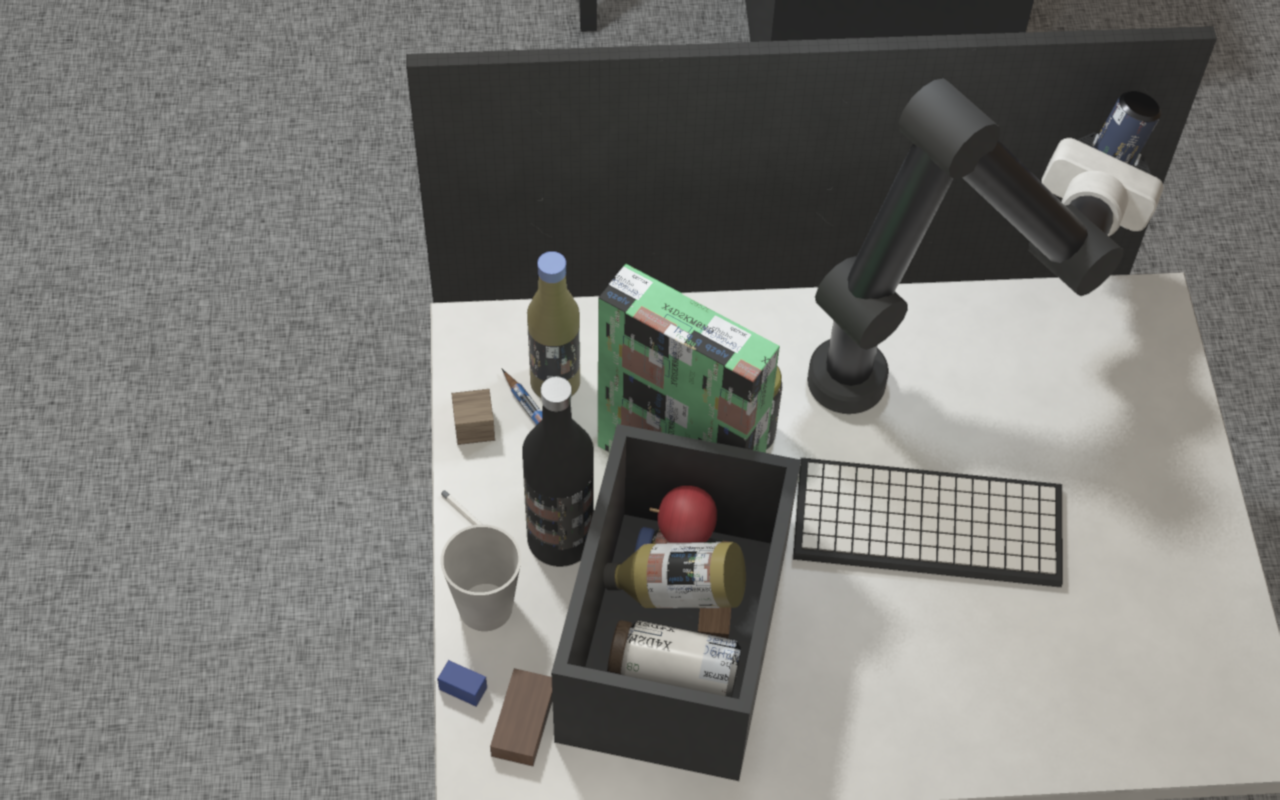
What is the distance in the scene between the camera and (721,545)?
2113 millimetres

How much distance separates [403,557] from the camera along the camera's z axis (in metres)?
3.051

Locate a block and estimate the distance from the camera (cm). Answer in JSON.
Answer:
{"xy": [462, 683], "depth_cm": 213.4}

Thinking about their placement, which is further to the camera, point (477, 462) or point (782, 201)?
point (782, 201)

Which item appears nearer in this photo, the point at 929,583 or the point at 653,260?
the point at 929,583

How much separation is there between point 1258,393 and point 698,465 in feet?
4.713

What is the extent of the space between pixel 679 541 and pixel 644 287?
278mm

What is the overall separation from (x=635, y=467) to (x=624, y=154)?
470 mm

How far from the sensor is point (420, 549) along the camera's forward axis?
10.037 feet

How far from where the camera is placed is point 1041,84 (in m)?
2.415

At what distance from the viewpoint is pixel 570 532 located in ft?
7.171

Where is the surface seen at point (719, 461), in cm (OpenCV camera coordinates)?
(8.5, 6.6, 214.4)

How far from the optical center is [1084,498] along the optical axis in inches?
90.88

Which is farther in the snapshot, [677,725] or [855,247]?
[855,247]

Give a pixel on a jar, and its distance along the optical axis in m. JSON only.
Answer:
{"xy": [674, 657], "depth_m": 2.106}

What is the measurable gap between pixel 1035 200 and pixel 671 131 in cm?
49.0

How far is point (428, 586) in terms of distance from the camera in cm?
302.5

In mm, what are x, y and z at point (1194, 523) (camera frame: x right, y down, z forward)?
(633, 141, 2293)

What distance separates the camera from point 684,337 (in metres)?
2.065
